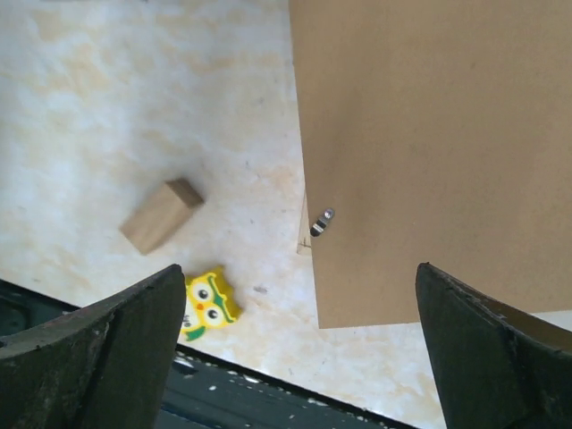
How far into the scene is the surface at (270, 400), counting from the camera?
a: 354 mm
b: 154 mm
c: 101 mm
d: 233 mm
a

Could you estimate how far the owl seen at (211, 304) is from the camera?
a: 330 mm
b: 144 mm
c: 218 mm
d: 500 mm
a

Figure out whether the block seen at (161, 214) or the board seen at (485, 134) is nearer the camera.
a: the block
b: the board
b

